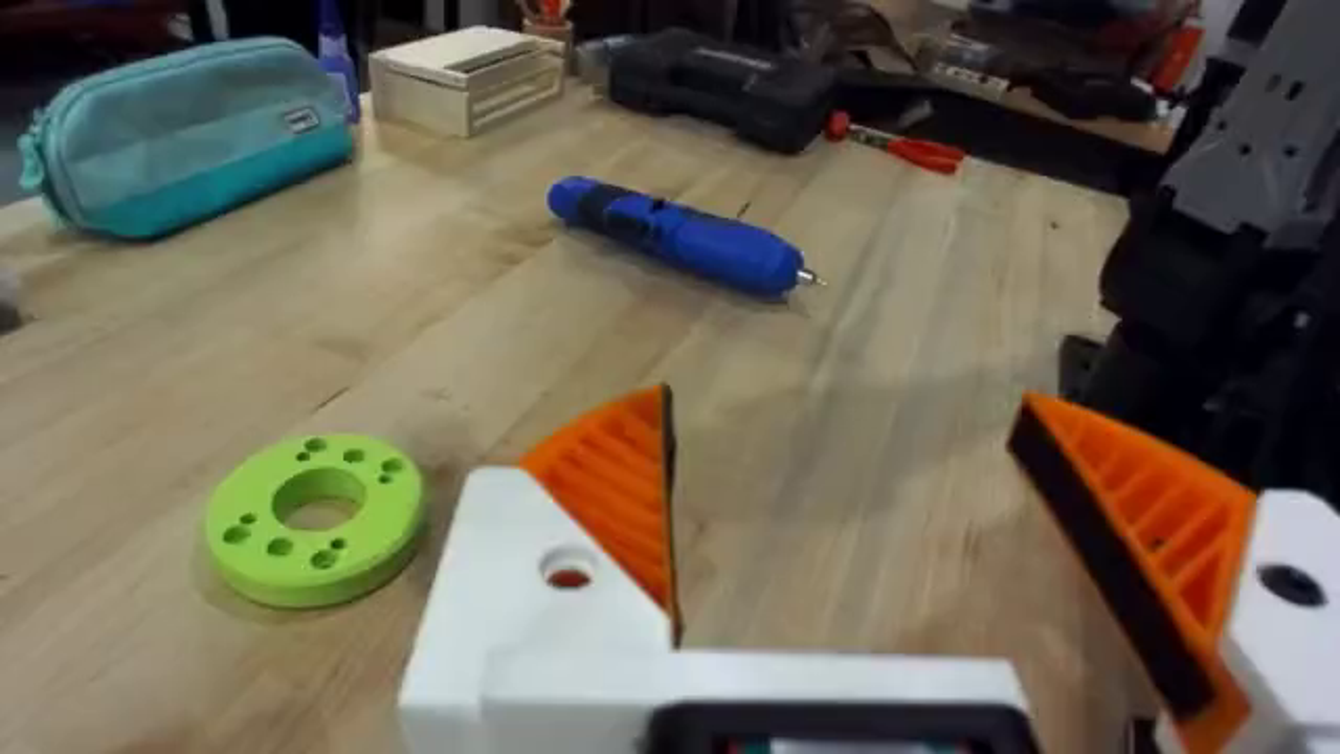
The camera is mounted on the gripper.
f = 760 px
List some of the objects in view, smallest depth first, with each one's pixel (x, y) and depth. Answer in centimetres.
green round disc: [269, 562], 30.8 cm
teal pencil case: [153, 147], 51.3 cm
blue electric screwdriver: [744, 256], 54.6 cm
blue glue bottle: [333, 57], 69.2 cm
white wooden box: [463, 82], 70.5 cm
black plastic case: [777, 103], 79.1 cm
red screwdriver: [930, 156], 85.8 cm

